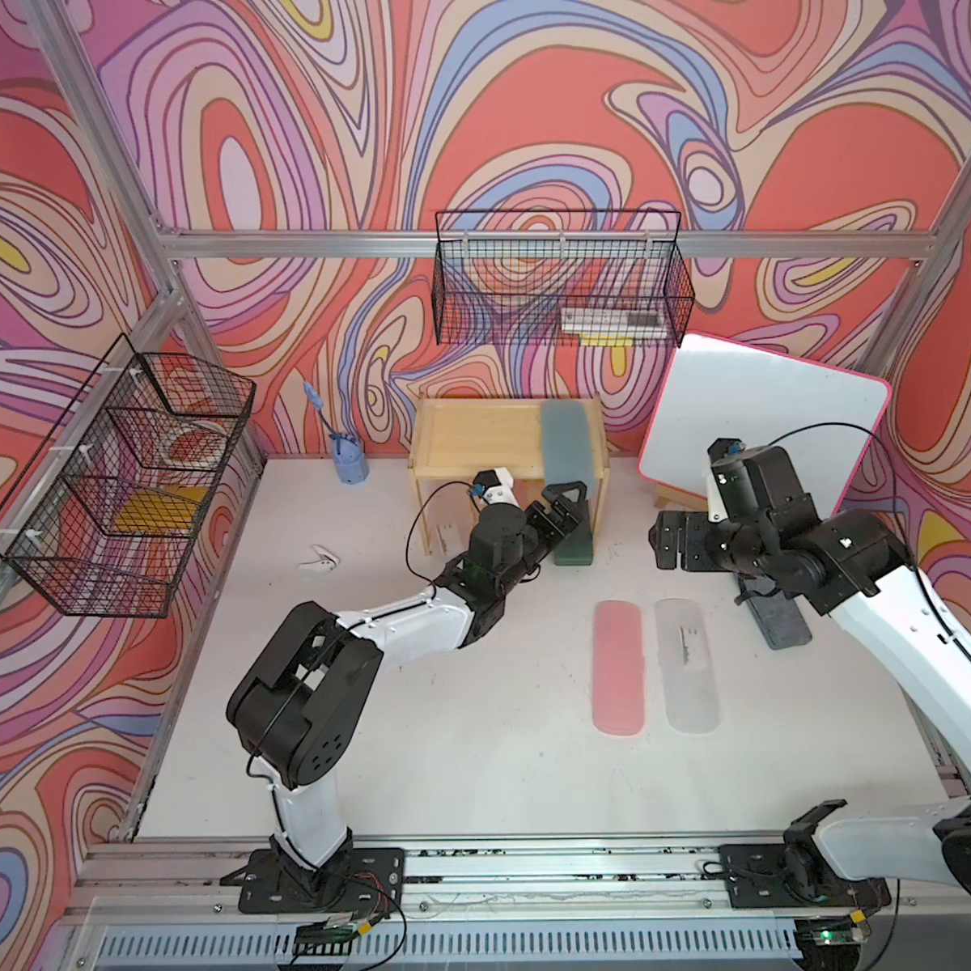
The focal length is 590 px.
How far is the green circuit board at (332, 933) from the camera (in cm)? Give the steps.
Edges: (295, 933), (369, 933)
Real size ≈ 9.2 cm
Apparent size = 369 − 295 = 74 px
Distance = focal length × real size ÷ apparent size = 590 × 9.2 ÷ 74 = 73.4 cm
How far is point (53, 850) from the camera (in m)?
0.713
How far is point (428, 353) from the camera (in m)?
1.090
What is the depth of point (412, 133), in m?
0.825
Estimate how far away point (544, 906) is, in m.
0.736
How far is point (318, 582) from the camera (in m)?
1.049
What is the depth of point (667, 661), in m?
0.939
